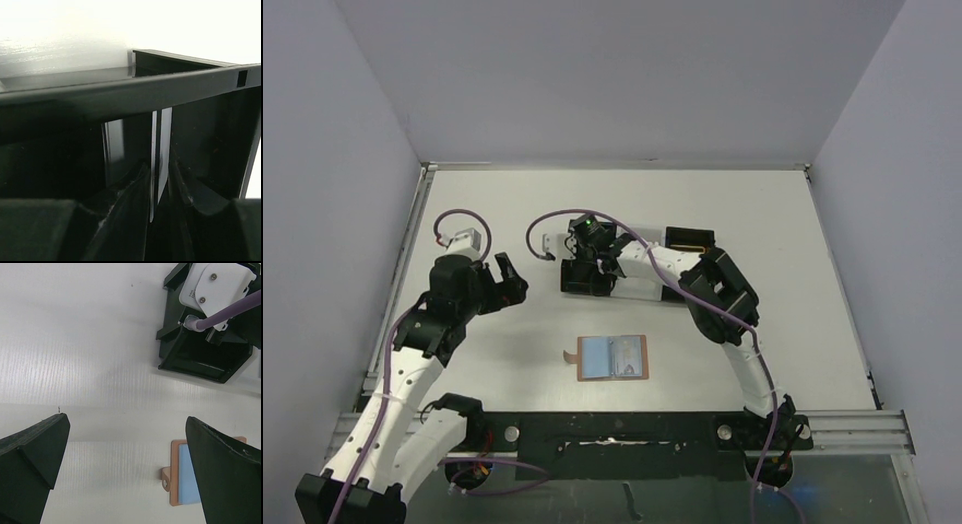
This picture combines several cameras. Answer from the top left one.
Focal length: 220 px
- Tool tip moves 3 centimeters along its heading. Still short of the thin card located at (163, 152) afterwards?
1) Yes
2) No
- 2) No
